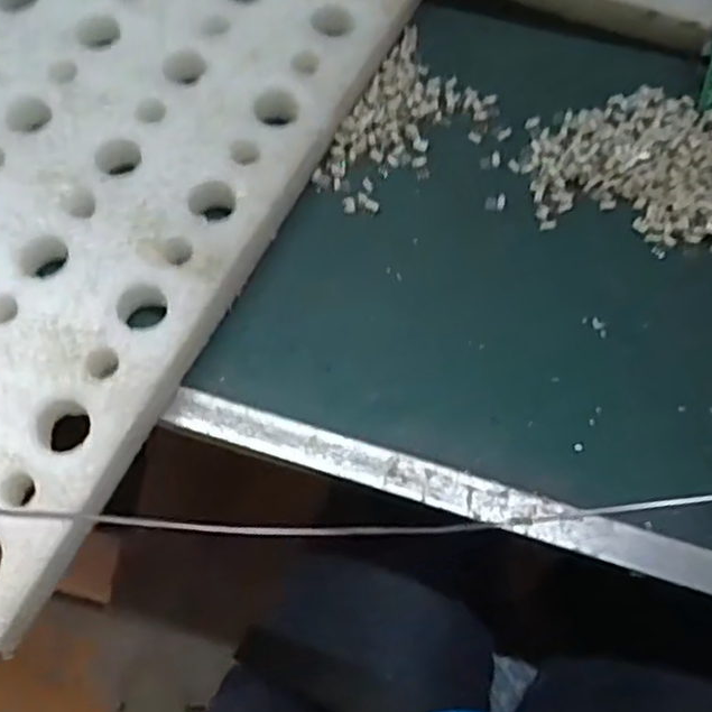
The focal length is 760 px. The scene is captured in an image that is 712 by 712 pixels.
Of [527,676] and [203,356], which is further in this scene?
[527,676]

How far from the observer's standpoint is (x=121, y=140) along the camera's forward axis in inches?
16.19

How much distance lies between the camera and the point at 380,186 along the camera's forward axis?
1.461 ft

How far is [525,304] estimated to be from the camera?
42.4 centimetres

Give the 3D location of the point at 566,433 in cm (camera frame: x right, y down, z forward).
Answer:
(10.6, 3.9, 40.0)

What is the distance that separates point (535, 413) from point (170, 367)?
0.186 m

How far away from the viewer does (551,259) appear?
433mm

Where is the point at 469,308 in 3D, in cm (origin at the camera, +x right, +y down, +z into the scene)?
(6.0, -2.6, 42.2)

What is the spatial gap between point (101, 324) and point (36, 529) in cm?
10.2

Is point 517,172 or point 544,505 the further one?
point 517,172

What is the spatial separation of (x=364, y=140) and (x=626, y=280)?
16.6 centimetres

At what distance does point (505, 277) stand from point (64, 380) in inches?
9.41

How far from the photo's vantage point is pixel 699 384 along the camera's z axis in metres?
0.409

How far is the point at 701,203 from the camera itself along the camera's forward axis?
44.2cm

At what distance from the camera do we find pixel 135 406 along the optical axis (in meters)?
0.354

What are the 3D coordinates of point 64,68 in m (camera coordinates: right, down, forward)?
(-0.169, -0.167, 0.425)

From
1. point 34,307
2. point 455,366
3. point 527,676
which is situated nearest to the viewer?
point 34,307

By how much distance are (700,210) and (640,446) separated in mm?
141

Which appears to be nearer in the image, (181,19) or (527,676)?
(181,19)

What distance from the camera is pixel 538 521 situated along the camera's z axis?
382mm

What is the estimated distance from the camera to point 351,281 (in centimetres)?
42.2

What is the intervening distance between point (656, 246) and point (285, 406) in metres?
0.223

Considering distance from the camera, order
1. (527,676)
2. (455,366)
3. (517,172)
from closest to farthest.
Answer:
1. (455,366)
2. (517,172)
3. (527,676)
